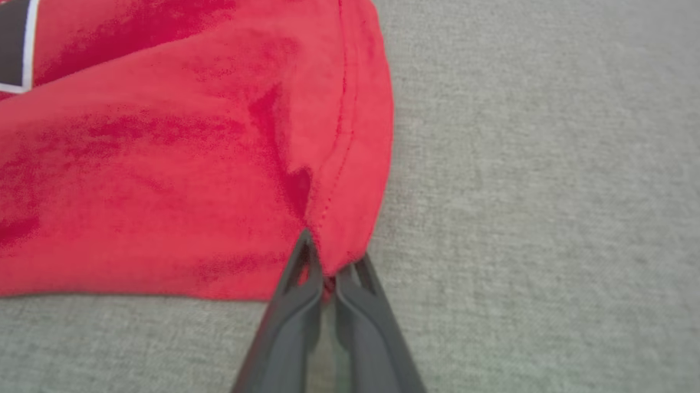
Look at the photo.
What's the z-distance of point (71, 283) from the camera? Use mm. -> 92
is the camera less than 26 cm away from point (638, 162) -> yes
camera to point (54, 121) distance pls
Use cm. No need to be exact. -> 11
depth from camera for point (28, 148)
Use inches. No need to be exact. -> 4
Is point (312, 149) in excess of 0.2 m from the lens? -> no
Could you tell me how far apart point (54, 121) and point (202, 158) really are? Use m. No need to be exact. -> 0.04
